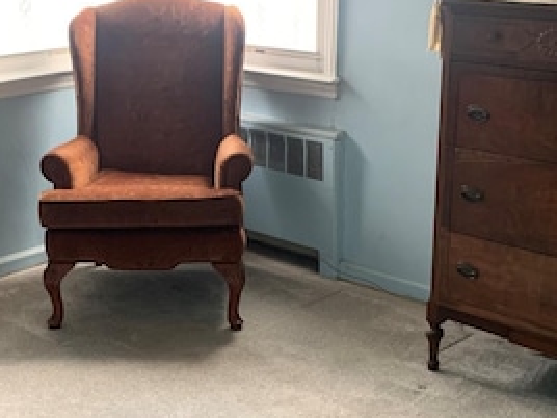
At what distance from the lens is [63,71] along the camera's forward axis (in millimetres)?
4129

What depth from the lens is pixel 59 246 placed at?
348 centimetres

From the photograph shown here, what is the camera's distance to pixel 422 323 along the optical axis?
11.8ft

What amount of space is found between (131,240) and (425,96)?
1162mm

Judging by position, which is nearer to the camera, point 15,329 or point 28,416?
point 28,416

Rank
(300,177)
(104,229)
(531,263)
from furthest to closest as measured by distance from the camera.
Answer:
1. (300,177)
2. (104,229)
3. (531,263)

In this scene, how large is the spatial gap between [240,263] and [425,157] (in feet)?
2.59

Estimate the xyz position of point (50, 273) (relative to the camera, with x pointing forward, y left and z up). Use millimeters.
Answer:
(3516, 807, -228)

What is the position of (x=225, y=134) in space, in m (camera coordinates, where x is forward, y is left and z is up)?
(3.88, 0.20, 0.28)

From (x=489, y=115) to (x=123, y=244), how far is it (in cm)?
133

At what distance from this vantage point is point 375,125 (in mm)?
3852

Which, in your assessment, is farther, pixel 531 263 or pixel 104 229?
pixel 104 229

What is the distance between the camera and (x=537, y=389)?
3.09 meters

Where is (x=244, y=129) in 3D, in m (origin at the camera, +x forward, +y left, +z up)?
(4.27, 0.15, 0.33)

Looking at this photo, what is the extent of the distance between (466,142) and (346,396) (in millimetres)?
836

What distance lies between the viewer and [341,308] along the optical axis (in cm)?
376

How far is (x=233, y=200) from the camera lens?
345cm

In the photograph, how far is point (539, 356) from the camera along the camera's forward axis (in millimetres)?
3335

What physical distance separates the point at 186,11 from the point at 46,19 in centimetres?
63

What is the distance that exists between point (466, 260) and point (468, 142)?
0.36m

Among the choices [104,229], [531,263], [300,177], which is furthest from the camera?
[300,177]

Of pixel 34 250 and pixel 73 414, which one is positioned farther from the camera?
pixel 34 250

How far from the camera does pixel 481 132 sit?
2935mm
